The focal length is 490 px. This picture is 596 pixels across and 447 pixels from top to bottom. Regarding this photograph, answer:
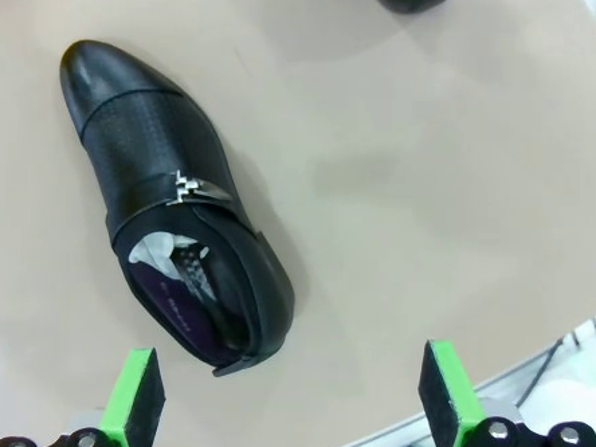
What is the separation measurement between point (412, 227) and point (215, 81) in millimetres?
182

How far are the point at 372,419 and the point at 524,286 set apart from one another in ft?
0.552

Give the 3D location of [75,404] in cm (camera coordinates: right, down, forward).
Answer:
(-22.5, 18.6, 44.0)

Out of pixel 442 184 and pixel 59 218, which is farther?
pixel 59 218

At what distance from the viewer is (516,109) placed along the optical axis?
32.4 cm

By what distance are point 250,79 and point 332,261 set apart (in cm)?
14.8

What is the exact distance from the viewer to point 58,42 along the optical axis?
36.0 centimetres

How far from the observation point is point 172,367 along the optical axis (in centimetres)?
41.0

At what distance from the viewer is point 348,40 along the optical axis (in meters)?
0.331

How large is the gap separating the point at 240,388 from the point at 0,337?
0.870 ft

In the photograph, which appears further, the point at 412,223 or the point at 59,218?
the point at 59,218

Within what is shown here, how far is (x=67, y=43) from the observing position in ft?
1.178

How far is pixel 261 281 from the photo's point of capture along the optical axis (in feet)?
1.029

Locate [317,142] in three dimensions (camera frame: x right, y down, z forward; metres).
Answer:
(0.014, -0.058, 0.350)

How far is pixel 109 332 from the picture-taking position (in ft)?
1.352

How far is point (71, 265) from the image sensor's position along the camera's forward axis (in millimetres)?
403
